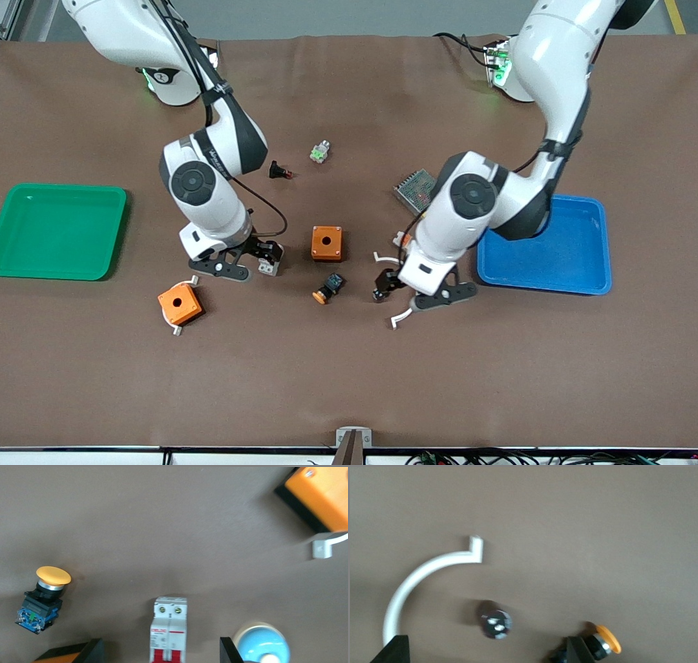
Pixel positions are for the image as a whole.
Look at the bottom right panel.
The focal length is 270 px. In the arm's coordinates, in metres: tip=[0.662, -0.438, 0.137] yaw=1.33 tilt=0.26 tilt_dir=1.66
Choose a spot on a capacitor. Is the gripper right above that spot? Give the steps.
Capacitor: at (494, 620)
Where the gripper would land: (466, 606)
Offset right in the picture ≈ 0.023 m
Offset up in the picture ≈ -0.006 m
Picture right, in the arm's axes = (cos(yaw), sin(yaw)) = (cos(1.33), sin(1.33)) = (0.238, 0.971)
Picture up, in the arm's axes = (-sin(yaw), cos(yaw)) = (-0.971, 0.238)
Move = offset right × picture right + offset up × picture up = 0.023 × (0.238, 0.971) + (-0.006) × (-0.971, 0.238) = (0.011, 0.021) m
New position = tip + move = (0.662, -0.438) + (0.011, 0.021) = (0.673, -0.417) m
Length of the move = √(0.011² + 0.021²) = 0.024 m
Lined up (within 0.02 m)? 0.024 ≥ 0.02, so no
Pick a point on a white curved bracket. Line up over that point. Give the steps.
White curved bracket: at (408, 587)
Where the gripper would land: (466, 606)
Offset right in the picture ≈ -0.057 m
Offset up in the picture ≈ 0.028 m
Picture right, in the arm's axes = (cos(yaw), sin(yaw)) = (cos(1.33), sin(1.33)) = (0.238, 0.971)
Picture up, in the arm's axes = (-sin(yaw), cos(yaw)) = (-0.971, 0.238)
Move = offset right × picture right + offset up × picture up = -0.057 × (0.238, 0.971) + 0.028 × (-0.971, 0.238) = (-0.041, -0.049) m
New position = tip + move = (0.662, -0.438) + (-0.041, -0.049) = (0.621, -0.487) m
Length of the move = √((-0.041)² + (-0.049)²) = 0.064 m
Lined up before the move (within 0.02 m)? 0.064 ≥ 0.02, so no
